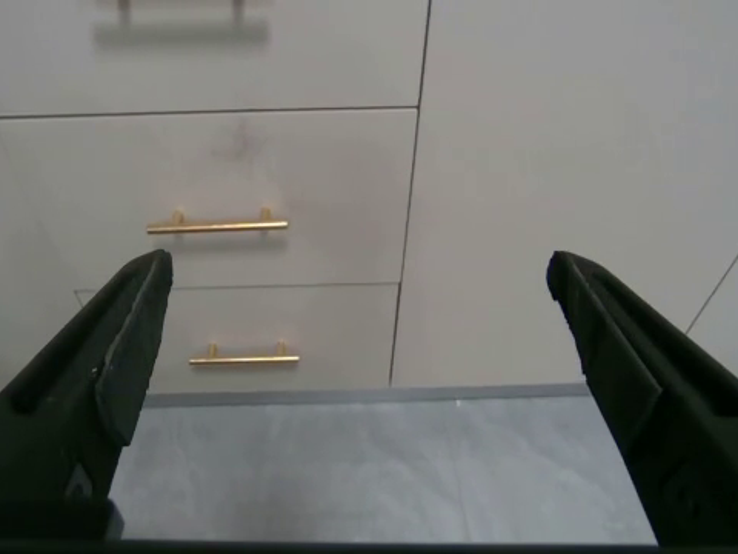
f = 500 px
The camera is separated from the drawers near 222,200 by 569 mm.
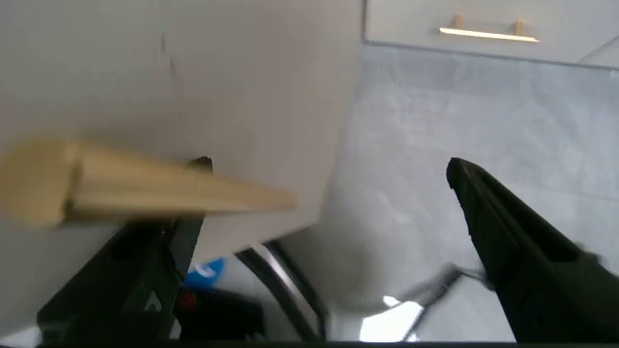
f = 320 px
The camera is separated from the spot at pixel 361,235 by 726 mm.
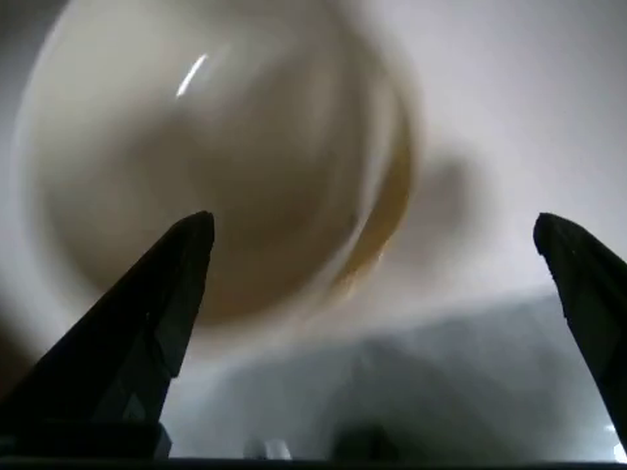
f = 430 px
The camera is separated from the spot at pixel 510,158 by 170 mm.
